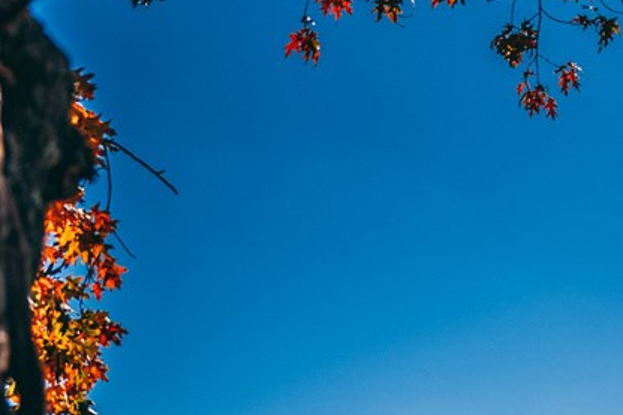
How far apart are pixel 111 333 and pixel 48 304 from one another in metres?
0.56

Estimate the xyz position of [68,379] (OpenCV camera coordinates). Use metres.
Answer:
(-1.87, 1.32, 5.53)

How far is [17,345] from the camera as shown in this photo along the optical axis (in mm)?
2492

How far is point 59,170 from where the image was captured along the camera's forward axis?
2846mm

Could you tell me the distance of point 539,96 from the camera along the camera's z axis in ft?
22.9

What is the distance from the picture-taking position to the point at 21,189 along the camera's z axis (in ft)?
8.06

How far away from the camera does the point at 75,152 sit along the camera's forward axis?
2879mm

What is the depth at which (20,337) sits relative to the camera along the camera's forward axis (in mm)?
2484

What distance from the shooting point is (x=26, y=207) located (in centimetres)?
248

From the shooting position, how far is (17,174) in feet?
7.97

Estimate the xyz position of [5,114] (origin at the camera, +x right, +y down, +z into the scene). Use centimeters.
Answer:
(-104, -32, 242)

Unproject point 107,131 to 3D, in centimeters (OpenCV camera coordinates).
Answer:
(-149, -56, 523)

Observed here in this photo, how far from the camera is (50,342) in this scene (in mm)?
5410
